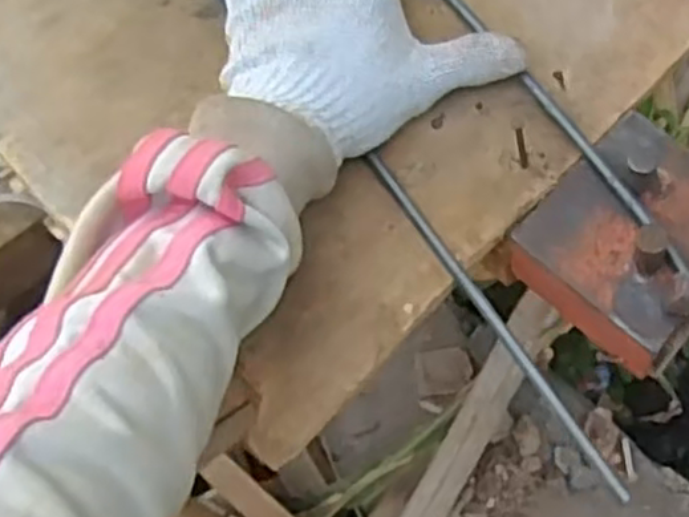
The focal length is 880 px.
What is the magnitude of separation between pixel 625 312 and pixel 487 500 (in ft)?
3.317

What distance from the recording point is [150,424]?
0.330m

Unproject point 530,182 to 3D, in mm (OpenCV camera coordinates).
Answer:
(96, -39, 446)

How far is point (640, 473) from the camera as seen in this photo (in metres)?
1.314

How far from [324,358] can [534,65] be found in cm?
19.2

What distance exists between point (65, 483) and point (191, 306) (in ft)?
0.249

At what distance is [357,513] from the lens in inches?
52.55

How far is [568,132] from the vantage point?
445mm

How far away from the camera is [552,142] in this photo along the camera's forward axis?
450mm

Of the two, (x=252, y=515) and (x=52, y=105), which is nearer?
(x=52, y=105)

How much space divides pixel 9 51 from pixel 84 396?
0.294m

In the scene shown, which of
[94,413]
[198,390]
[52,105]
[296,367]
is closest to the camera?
[94,413]

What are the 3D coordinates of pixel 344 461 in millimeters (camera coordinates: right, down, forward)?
(9, 310, 1450)

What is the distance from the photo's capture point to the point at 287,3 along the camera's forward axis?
1.512 feet

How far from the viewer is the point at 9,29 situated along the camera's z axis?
54.4 cm

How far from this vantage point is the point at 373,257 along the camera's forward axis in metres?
0.451

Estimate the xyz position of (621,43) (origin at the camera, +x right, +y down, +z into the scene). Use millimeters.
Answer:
(155, -120, 465)

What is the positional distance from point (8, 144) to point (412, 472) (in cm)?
90.1

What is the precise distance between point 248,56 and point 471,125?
0.399ft

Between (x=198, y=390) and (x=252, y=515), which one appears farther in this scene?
(x=252, y=515)

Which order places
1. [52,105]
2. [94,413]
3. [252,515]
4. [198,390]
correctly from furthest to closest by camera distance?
[252,515] → [52,105] → [198,390] → [94,413]

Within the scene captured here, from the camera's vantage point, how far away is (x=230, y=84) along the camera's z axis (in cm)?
45.8

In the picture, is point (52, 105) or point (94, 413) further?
point (52, 105)
